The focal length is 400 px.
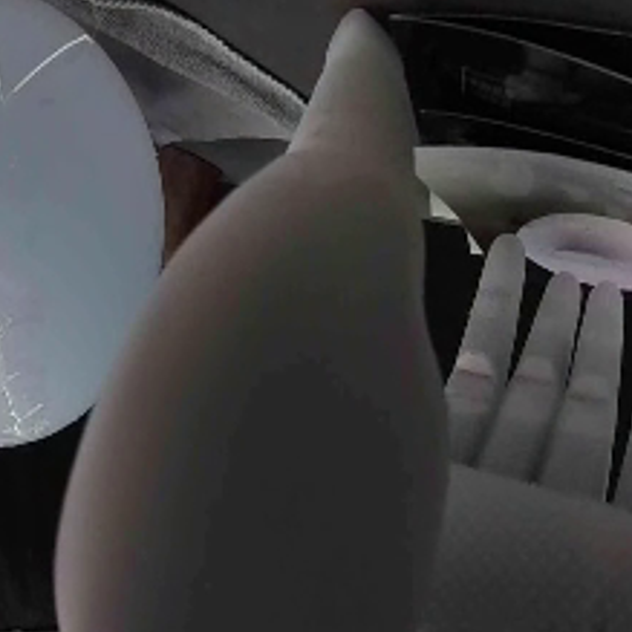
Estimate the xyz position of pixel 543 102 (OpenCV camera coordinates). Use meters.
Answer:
(0.061, -0.046, 0.088)

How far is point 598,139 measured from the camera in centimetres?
8.8

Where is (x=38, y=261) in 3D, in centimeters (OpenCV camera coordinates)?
(-10.8, -1.4, 13.4)

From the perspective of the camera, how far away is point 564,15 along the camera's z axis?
63 mm

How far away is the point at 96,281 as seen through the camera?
0.160 meters

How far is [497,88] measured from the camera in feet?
0.301

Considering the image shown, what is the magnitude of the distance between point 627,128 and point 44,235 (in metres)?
0.197

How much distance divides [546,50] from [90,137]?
16.5cm

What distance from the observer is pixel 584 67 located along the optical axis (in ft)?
0.228

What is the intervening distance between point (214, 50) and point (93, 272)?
0.090 metres

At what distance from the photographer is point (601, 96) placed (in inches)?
2.91

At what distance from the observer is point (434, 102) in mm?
112

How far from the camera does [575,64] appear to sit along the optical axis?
70mm

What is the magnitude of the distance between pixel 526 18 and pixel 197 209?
41.7 centimetres

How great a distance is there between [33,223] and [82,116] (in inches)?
1.58

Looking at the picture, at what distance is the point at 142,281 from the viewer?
0.614 ft

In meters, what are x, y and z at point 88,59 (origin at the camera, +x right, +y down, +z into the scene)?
(-0.103, -0.085, 0.143)

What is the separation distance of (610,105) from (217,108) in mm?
208
